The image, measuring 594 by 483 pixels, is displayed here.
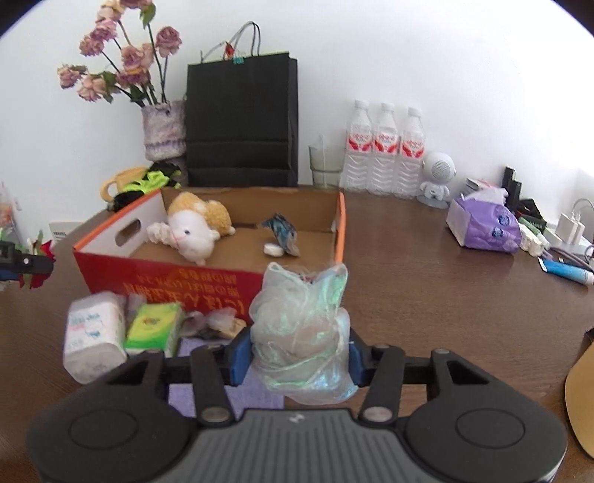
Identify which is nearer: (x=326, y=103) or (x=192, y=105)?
(x=192, y=105)

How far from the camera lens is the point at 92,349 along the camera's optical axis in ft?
0.61

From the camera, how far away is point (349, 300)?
0.31 metres

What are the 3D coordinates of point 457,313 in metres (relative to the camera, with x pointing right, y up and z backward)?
(0.191, -0.055, -0.290)

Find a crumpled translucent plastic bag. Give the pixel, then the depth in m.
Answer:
[300, 334], 0.113 m

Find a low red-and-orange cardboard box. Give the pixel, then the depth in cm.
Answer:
(163, 275), 25.3 cm

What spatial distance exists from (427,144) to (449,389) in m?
0.68

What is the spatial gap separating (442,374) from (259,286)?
187 mm

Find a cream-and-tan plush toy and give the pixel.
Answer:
(195, 229)

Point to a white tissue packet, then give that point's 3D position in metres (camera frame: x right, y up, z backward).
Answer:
(92, 338), at (-0.184, -0.063, -0.192)

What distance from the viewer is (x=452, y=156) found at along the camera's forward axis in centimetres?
58.3

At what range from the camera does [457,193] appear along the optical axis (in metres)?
0.63

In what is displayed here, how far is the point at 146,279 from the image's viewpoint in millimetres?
262

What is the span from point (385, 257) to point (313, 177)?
0.31 m

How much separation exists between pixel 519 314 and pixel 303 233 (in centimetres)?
35.4

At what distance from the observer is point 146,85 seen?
460 mm

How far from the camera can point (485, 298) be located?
0.31m

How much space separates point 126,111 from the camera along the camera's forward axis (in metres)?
0.64

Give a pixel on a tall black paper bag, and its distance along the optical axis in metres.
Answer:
(241, 123), 0.529 metres

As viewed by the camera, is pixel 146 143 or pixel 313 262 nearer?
pixel 313 262

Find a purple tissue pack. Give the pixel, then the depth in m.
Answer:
[482, 226], 0.396 m

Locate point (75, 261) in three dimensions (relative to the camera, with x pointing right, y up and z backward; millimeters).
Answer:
(-396, 12, -373)

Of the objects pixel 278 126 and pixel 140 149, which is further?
pixel 140 149
